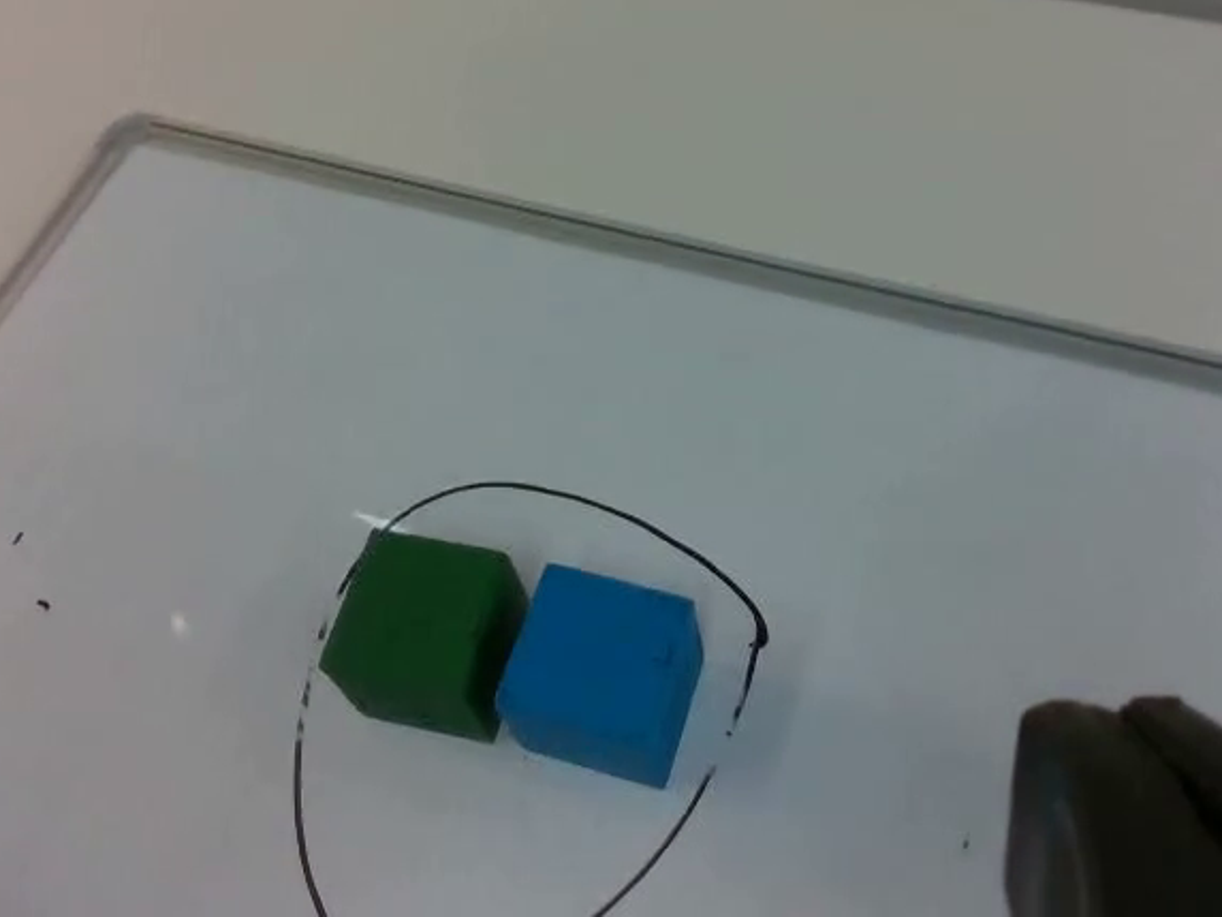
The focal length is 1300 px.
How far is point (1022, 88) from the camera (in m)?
0.564
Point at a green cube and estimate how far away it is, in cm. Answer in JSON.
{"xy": [432, 612], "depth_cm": 41.1}
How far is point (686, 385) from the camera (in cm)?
50.4
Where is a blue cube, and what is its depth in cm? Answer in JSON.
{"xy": [603, 670], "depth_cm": 39.3}
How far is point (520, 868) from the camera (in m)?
0.417
